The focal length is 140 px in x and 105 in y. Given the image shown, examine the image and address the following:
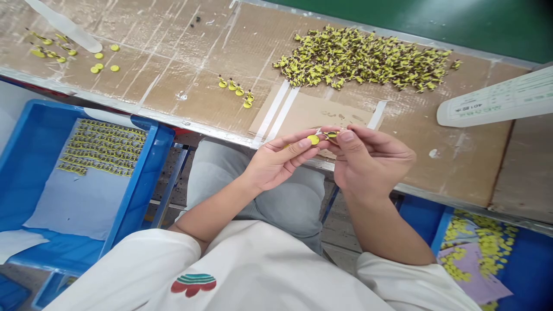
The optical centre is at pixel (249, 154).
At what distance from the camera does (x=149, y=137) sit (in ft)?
1.334

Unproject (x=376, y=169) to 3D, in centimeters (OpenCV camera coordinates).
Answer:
(13.8, 2.2, 14.7)

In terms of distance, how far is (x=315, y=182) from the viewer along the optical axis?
0.333 meters

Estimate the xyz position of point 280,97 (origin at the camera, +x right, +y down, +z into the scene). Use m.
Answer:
(0.064, -0.158, 0.285)

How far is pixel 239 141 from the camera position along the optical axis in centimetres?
28.3

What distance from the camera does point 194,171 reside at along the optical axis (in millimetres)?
379

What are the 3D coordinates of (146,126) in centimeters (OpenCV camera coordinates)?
(-33.3, -11.8, 43.1)

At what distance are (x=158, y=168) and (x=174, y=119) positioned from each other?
320 mm

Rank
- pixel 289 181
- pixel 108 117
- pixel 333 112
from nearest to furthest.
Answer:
pixel 333 112, pixel 289 181, pixel 108 117

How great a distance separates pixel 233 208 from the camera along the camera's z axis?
0.762 ft

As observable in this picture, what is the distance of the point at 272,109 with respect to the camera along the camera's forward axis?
28.2cm

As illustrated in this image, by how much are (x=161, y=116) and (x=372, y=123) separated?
1.462ft

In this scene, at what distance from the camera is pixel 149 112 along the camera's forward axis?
0.293 m

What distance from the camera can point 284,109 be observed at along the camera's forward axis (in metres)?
0.283

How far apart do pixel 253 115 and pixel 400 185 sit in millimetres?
358

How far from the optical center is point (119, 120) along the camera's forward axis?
20.33 inches

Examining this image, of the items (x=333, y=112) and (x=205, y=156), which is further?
(x=205, y=156)

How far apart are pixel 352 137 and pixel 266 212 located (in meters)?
0.321

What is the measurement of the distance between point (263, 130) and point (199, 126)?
5.31 inches

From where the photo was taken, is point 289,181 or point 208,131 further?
point 289,181

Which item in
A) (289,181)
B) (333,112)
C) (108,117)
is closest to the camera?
(333,112)

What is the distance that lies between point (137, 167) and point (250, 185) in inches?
15.22
